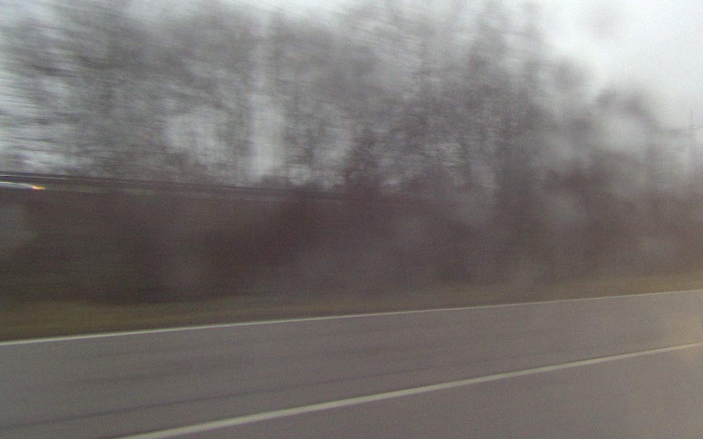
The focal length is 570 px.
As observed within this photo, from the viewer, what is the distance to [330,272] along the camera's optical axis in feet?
48.5

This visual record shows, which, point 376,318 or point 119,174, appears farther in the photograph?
point 119,174

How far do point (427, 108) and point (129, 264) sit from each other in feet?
42.5

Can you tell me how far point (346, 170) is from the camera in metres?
17.6

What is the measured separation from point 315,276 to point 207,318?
20.6 ft

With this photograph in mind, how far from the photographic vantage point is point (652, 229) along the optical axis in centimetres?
2299

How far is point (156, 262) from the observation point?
44.2 ft

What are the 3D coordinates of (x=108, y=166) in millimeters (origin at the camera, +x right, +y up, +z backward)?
(-7507, 1571, -18493)

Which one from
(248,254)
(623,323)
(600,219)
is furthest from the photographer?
(600,219)

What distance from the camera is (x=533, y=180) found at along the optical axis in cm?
2665

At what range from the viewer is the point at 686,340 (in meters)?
7.11

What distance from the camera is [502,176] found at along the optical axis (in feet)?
89.8

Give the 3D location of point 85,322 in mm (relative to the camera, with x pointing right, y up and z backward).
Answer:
(-3598, -1345, -8117)

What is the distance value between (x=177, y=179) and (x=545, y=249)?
11.6 metres

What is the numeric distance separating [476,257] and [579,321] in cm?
849

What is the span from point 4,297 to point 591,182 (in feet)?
69.2

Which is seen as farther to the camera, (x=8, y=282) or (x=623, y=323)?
(x=8, y=282)

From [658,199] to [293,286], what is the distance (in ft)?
53.5

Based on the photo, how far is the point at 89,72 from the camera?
57.0ft

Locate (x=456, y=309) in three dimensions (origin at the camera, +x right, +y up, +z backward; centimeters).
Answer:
(182, -149, -970)

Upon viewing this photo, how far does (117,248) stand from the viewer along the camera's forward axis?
44.1ft

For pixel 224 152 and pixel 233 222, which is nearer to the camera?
pixel 233 222

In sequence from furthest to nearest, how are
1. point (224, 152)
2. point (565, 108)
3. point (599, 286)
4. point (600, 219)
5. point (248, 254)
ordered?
point (224, 152) → point (565, 108) → point (600, 219) → point (248, 254) → point (599, 286)
